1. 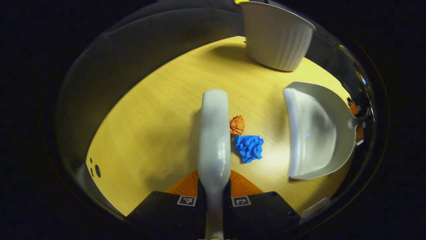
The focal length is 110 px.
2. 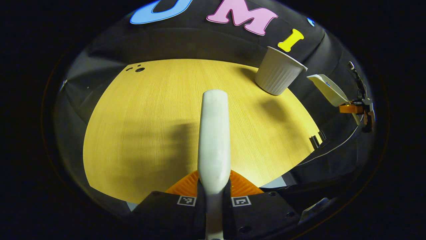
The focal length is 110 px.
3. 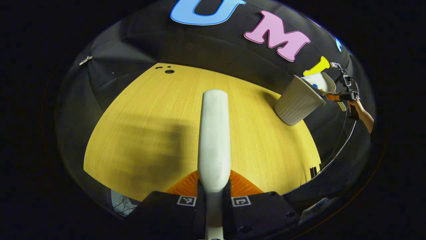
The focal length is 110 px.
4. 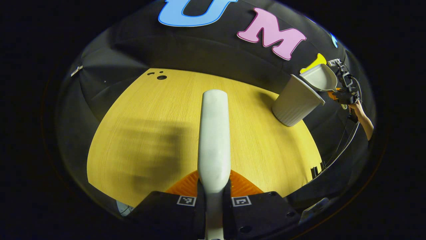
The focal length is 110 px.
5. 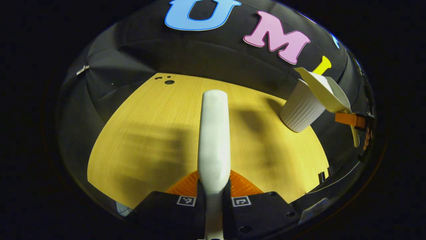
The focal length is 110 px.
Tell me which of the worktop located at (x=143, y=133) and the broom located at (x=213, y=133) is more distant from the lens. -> the worktop
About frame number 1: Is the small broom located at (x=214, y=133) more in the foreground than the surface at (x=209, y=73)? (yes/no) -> yes
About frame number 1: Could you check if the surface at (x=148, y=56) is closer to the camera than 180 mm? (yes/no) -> no
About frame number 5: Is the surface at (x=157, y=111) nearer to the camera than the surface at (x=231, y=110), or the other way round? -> the surface at (x=157, y=111)
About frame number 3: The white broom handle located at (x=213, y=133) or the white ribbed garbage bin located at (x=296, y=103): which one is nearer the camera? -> the white broom handle
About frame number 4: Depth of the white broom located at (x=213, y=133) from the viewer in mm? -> approximately 119 mm
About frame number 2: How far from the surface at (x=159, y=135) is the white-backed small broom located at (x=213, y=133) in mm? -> approximately 175 mm
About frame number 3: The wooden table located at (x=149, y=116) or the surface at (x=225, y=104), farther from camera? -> the wooden table located at (x=149, y=116)
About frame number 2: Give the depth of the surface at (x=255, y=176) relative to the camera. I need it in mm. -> approximately 213 mm
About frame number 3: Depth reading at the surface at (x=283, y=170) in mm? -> approximately 277 mm
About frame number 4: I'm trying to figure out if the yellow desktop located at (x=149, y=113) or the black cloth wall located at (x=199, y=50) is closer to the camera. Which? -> the yellow desktop
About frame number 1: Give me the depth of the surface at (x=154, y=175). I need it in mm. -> approximately 147 mm
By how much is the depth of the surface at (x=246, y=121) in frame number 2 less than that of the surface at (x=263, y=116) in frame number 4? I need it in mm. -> 136 mm
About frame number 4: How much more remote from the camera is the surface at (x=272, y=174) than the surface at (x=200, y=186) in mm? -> approximately 171 mm
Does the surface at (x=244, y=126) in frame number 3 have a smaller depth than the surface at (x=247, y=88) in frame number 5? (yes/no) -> yes
